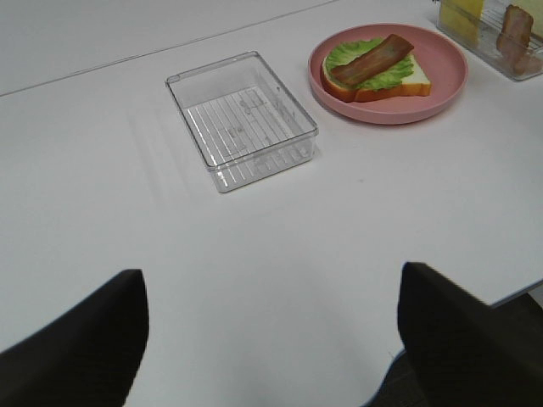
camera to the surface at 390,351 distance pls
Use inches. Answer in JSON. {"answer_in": 13.7}
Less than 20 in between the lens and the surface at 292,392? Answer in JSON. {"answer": true}
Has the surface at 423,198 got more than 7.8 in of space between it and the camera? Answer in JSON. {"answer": true}
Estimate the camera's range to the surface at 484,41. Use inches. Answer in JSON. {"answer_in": 23.6}
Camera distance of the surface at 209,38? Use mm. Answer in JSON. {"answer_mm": 709}
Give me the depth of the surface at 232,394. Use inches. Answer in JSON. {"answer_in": 13.2}
